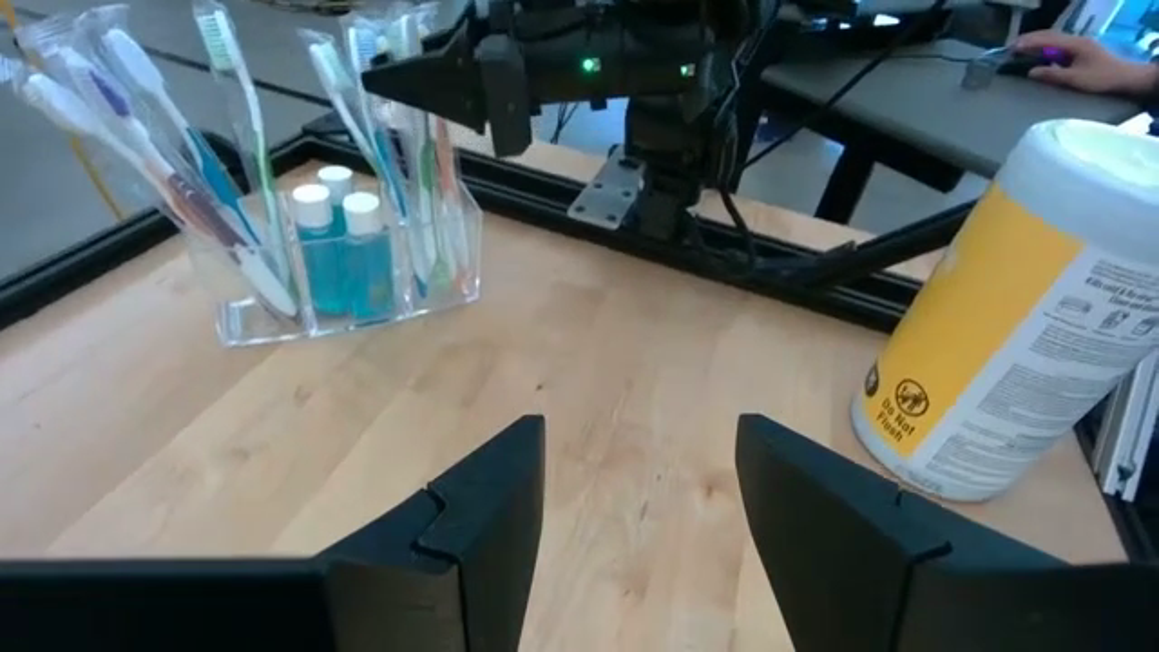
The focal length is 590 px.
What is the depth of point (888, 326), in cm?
50.1
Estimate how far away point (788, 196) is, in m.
1.899
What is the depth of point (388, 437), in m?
0.358
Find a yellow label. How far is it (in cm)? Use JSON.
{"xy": [1004, 263], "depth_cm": 29.6}
